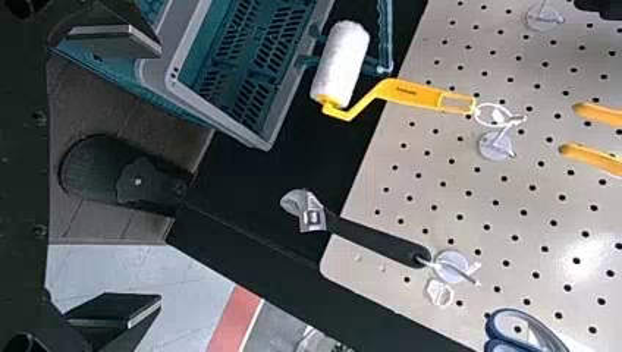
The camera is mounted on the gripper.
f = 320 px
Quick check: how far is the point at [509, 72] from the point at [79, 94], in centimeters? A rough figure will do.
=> 47 centimeters
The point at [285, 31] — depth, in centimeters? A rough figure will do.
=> 43 centimeters
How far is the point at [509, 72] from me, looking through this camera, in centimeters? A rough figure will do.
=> 37 centimeters
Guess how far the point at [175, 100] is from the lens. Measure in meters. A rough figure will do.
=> 0.26 meters
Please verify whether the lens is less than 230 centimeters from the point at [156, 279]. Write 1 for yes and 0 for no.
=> 1
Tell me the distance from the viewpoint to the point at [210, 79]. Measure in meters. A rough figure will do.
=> 0.44 meters
